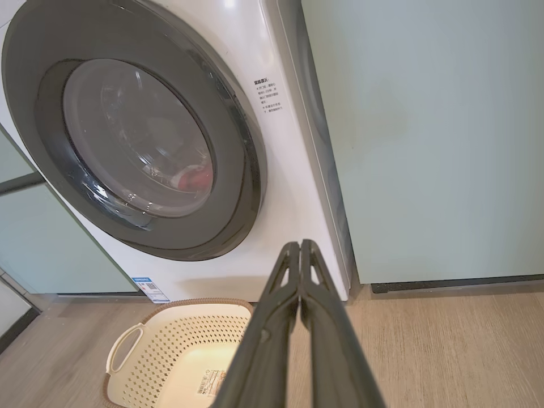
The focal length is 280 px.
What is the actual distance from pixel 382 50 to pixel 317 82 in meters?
0.095

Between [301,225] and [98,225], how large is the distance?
0.455 metres

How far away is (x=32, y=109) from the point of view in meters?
0.507

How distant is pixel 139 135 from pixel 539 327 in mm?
853

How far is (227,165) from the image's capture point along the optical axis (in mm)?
468

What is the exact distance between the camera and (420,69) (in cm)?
33.9

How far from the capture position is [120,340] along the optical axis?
1.880 ft

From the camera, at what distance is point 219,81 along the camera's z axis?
0.393 m

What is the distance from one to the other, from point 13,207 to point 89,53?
22.17 inches

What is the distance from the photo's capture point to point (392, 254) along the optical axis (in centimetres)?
52.7

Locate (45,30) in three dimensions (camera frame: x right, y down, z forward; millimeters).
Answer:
(-335, -256, 417)

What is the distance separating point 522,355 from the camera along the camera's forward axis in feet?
1.469

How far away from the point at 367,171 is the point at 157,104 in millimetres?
364

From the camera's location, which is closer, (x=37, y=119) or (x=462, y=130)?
(x=462, y=130)

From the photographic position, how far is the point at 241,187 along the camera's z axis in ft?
1.564

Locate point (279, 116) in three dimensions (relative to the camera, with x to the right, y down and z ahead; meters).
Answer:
(0.011, -0.130, 0.413)

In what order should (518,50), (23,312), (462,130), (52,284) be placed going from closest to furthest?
(518,50) < (462,130) < (52,284) < (23,312)

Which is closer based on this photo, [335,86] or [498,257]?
[335,86]

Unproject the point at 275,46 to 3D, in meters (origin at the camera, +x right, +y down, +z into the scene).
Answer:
(0.004, -0.206, 0.360)

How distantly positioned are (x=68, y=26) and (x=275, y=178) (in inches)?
14.73

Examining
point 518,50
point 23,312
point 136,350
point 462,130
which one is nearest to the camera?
point 518,50

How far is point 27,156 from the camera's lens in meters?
0.608

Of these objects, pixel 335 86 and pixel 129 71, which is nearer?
pixel 335 86
